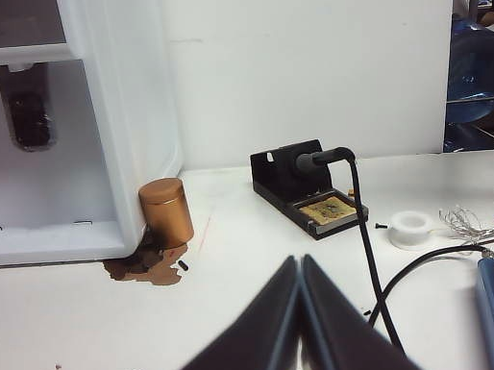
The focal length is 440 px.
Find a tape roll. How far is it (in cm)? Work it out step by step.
Location: (410, 225)
Edges: (390, 226), (428, 233)
Size in the image = sqrt((428 - 390)**2 + (233 - 226)**2) = 39 px
Physical size ~ 4.1 cm
Distance from the camera = focal length * physical size / size in the image = 440 * 4.1 / 39 = 46.3 cm
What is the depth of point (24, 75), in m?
0.402
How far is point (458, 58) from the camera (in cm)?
126.0
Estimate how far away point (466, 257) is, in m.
0.450
